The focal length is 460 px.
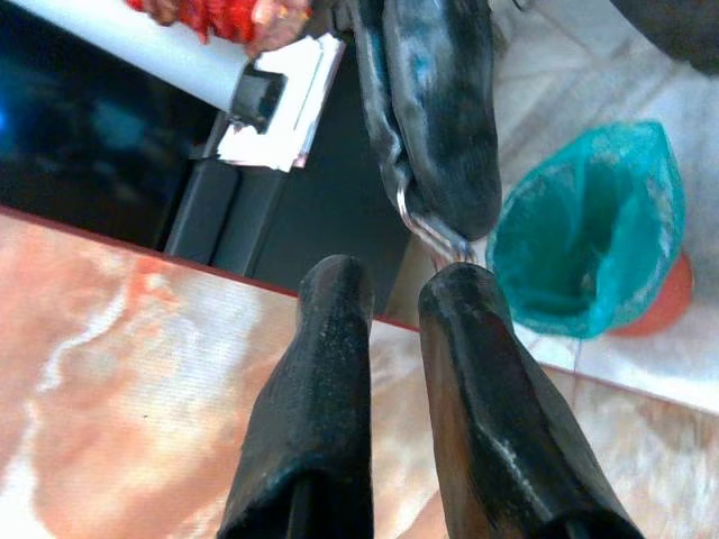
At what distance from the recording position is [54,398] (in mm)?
141

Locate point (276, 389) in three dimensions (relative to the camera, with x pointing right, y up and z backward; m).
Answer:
(-0.012, -0.017, -0.066)

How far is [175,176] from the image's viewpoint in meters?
0.97

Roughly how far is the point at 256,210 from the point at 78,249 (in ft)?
2.30

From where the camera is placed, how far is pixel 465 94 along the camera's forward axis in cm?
11.3

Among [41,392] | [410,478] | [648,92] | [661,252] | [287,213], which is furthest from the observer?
[648,92]

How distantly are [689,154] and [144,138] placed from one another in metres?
1.06

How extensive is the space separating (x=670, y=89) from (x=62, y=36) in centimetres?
116.0

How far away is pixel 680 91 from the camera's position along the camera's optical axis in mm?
875

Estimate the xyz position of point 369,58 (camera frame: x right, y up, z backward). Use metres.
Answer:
(0.002, 0.057, -0.120)

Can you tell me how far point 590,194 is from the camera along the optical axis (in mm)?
737

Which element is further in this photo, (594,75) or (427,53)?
(594,75)

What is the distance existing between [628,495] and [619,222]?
17.54 inches

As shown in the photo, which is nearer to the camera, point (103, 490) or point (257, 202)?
point (103, 490)

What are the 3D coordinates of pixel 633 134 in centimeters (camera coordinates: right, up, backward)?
(38.1, 19.5, -63.3)

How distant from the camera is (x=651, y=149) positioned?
61.3 cm

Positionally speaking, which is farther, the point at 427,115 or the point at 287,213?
the point at 287,213

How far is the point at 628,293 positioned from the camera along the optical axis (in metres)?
0.60

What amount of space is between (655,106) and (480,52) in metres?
1.01

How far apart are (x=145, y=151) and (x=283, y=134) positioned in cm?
32.8

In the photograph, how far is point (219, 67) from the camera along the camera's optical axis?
3.111ft

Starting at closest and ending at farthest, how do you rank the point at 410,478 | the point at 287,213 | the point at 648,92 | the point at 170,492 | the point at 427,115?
the point at 427,115, the point at 170,492, the point at 410,478, the point at 287,213, the point at 648,92

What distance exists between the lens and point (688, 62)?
0.88 metres
